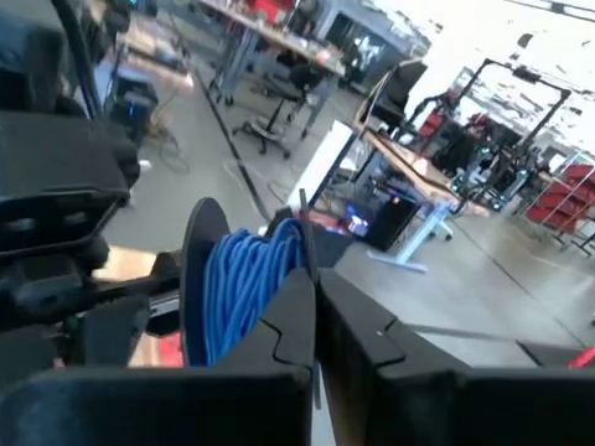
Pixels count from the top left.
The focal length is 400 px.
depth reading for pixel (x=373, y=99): 13.2 ft
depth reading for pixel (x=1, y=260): 0.5 ft
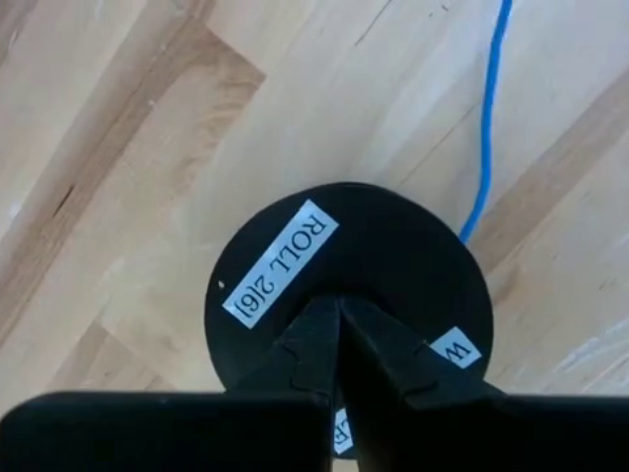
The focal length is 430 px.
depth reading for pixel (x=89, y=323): 0.4 ft
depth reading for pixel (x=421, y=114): 0.4 ft
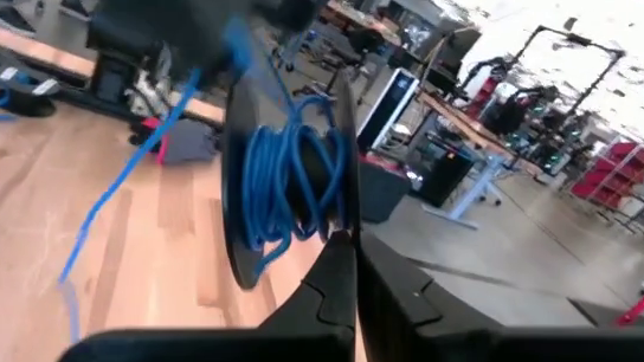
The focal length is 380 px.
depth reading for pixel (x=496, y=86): 11.5 ft
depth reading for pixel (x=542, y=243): 13.2 ft
